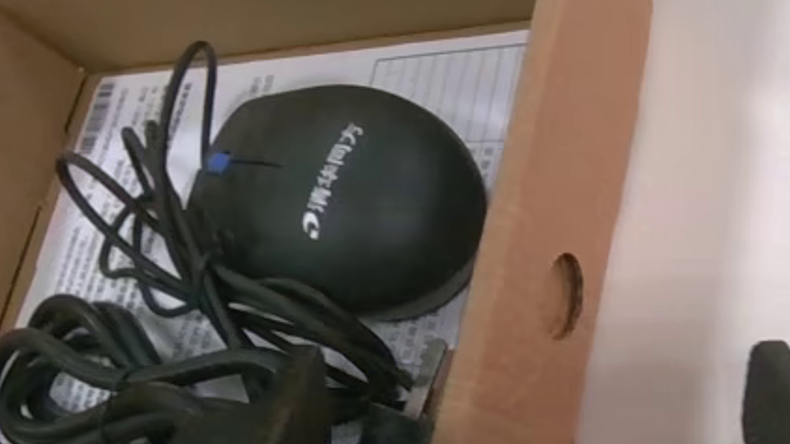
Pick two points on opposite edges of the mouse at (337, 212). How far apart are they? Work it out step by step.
Real size ≈ 5.2 cm
Opposite edges: (311, 286), (382, 91)
Apparent size = sqrt((382 - 311)^2 + (286 - 91)^2) = 208 px
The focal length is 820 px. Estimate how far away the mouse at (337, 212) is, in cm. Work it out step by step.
Distance = focal length * real size / apparent size = 820 * 5.2 / 208 = 20.5 cm
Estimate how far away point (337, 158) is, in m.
0.194
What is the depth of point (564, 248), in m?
0.172
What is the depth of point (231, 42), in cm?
27.6
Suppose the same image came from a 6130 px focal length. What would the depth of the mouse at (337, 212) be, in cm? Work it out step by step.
Distance = focal length * real size / apparent size = 6130 * 5.2 / 208 = 153.2 cm
